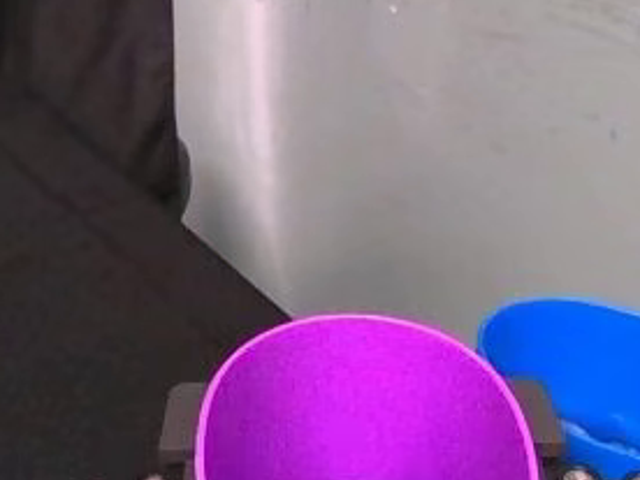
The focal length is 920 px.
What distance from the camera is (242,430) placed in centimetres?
16.7

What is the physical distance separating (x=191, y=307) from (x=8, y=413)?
120 mm

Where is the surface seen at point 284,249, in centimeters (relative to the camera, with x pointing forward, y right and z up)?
(109.6, -4.3, -0.9)

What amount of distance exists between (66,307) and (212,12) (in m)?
0.579

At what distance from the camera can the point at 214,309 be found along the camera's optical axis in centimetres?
52.4

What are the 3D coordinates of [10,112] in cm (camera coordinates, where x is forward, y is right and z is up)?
(73.9, -25.5, 10.5)

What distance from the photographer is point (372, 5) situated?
814mm

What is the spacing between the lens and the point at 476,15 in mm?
709

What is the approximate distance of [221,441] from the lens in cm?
16.3

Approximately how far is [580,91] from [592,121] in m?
0.023

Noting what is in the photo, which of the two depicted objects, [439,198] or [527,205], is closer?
[527,205]

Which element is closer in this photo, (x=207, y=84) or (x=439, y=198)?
(x=439, y=198)

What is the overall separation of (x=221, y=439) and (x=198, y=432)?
0.012m

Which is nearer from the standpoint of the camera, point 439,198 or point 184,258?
point 184,258

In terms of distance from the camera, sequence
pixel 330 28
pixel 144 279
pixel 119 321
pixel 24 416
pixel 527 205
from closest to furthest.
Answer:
1. pixel 24 416
2. pixel 119 321
3. pixel 144 279
4. pixel 527 205
5. pixel 330 28

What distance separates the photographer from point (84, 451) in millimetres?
428

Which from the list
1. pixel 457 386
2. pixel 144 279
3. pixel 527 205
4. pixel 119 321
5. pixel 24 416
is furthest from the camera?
pixel 527 205

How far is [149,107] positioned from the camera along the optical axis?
87.7 centimetres

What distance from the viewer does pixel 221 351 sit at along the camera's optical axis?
1.615 feet

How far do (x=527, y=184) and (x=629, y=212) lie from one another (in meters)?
0.095

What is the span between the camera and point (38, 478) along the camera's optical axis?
411 millimetres

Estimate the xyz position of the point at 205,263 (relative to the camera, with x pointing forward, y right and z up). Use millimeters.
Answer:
(563, -70, -13)

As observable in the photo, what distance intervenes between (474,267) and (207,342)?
1.190 feet
